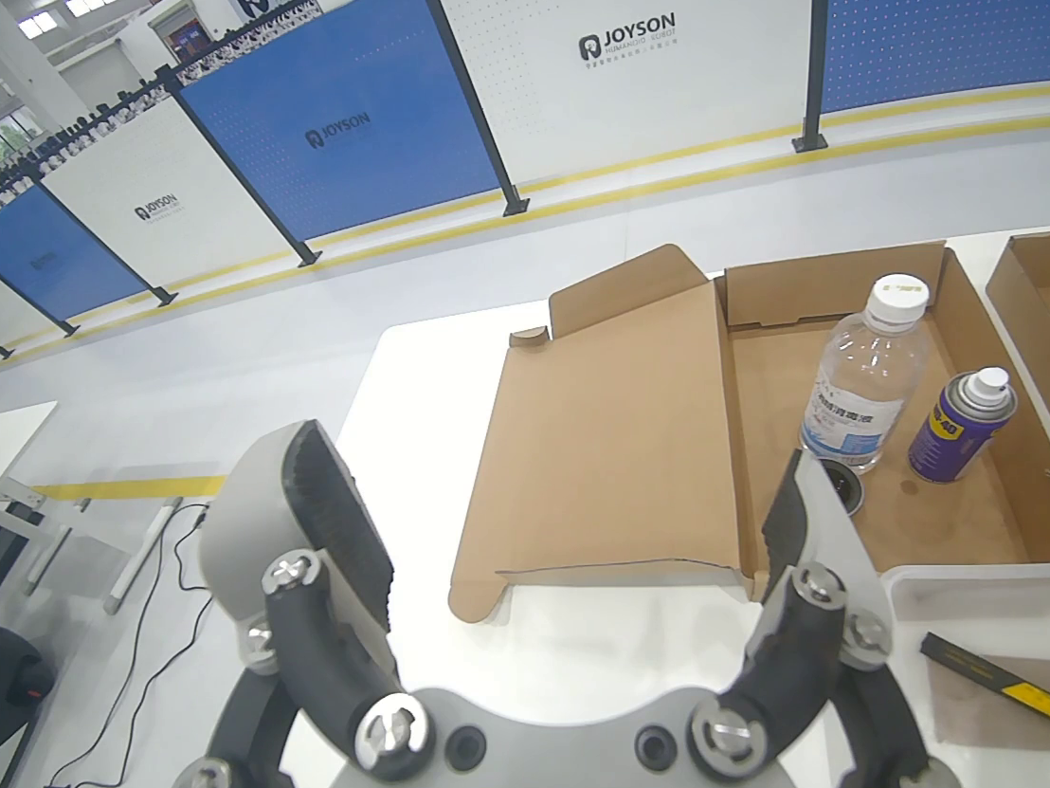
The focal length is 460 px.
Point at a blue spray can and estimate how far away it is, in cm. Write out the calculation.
Location: (958, 424)
Edges: (937, 402), (987, 445)
Size in the image = √((987 - 937)² + (445 - 402)²) = 66 px
True size ≈ 4.4 cm
Distance from the camera = focal length · true size / size in the image = 460 · 4.4 / 66 = 30.7 cm
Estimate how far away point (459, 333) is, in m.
0.65
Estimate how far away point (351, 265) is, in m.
2.64
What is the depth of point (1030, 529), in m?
0.31
